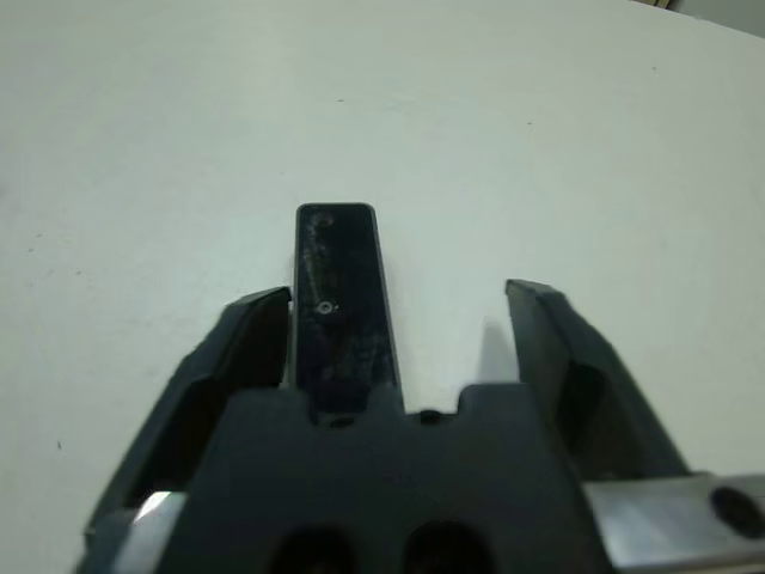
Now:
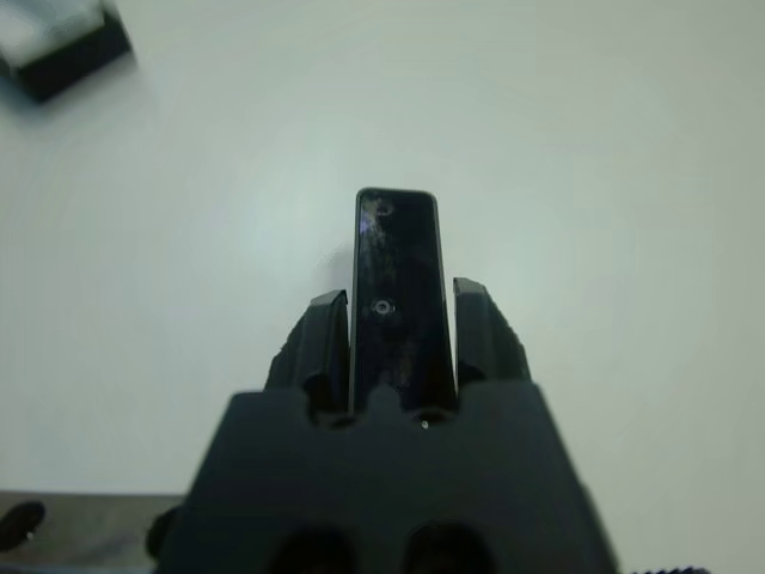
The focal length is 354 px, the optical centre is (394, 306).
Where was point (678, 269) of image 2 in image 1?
[575, 199]
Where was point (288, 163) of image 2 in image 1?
[149, 195]
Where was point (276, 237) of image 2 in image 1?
[144, 268]
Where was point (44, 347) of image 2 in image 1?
out of view
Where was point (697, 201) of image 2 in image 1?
[572, 141]
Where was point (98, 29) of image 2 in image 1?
out of view
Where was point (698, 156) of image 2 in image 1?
[560, 106]
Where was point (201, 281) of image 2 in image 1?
[56, 337]
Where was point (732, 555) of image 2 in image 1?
[741, 452]
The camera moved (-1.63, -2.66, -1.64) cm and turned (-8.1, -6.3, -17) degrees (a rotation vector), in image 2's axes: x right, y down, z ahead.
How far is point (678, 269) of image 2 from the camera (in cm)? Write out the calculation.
Same point in image 1: (575, 199)
Lens distortion: small
Corrected for the turn = (575, 199) rotated by (8.1, 6.3, 17) degrees = (672, 205)
Shift in y = 205 - 269 = -64 px
Pixels from centre = 205 - 306 = -101 px
Depth = (focal length * move down - pixels from centre * move ahead) / shift = (354 * (-2.66) - (-101) * (-1.64)) / (-64) = (-941.64 - 165.64) / (-64) = -1107.28 / (-64) = 17.3 cm
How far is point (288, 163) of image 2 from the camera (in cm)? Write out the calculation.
Same point in image 1: (149, 195)
Lens distortion: small
Corrected for the turn = (149, 195) rotated by (8.1, 6.3, 17) degrees = (237, 84)
Shift in y = 84 - 163 = -79 px
Pixels from centre = 84 - 306 = -222 px
Depth = (focal length * move down - pixels from centre * move ahead) / shift = (354 * (-2.66) - (-222) * (-1.64)) / (-79) = (-941.64 - 364.08) / (-79) = -1305.72 / (-79) = 16.5 cm
